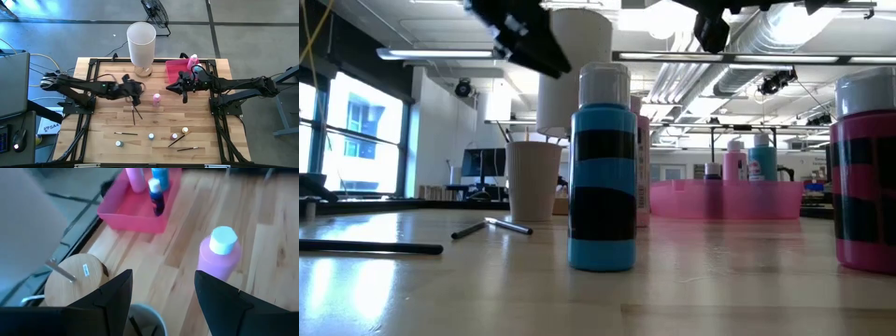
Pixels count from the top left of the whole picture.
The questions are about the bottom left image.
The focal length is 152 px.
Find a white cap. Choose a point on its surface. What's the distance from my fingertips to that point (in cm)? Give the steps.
Where the fingertips would meet: at (164, 279), depth ≈ 11.0 cm
White cap: at (222, 240), depth ≈ 16.3 cm
Forward = object depth - fingertip depth = 16.3 - 11.0 = 5.3 cm
Right of the fingertips ≈ 6.8 cm
Down from the fingertips ≈ -3.3 cm
Total distance = √(forward² + right² + down²) = √(5.3² + 6.8² + (-3.3)²) = 9.2 cm
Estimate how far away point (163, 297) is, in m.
0.31
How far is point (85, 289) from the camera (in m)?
0.32
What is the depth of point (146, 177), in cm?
52.7
